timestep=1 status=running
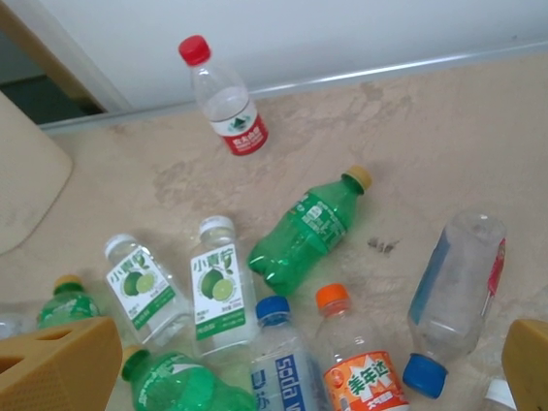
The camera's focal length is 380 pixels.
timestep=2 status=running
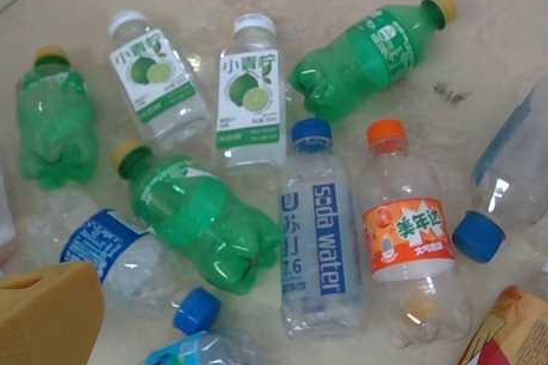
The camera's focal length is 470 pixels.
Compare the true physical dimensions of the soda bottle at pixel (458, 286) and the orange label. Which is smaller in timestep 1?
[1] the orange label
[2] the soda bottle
[1] the orange label
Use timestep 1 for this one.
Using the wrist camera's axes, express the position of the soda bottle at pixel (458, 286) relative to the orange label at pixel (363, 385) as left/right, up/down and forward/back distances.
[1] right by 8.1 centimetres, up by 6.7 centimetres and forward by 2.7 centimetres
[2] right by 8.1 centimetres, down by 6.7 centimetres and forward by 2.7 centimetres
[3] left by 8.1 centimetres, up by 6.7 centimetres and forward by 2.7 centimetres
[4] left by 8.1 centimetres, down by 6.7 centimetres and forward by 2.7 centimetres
[1] right by 8.1 centimetres, up by 6.7 centimetres and forward by 2.7 centimetres
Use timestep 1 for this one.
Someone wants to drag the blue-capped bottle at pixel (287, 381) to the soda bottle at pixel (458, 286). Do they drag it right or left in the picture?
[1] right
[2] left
[1] right
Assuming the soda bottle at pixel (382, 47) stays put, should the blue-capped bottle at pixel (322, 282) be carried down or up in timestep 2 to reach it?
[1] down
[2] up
[2] up
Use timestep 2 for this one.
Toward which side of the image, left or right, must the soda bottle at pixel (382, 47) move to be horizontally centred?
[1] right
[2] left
[2] left
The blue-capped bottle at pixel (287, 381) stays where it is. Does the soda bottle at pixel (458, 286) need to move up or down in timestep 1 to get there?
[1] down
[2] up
[1] down
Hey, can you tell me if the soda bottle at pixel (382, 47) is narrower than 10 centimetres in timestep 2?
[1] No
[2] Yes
[2] Yes
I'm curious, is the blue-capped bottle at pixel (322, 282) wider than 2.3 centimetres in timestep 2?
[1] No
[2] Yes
[2] Yes
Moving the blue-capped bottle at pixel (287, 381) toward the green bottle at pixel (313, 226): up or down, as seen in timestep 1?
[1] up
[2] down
[1] up
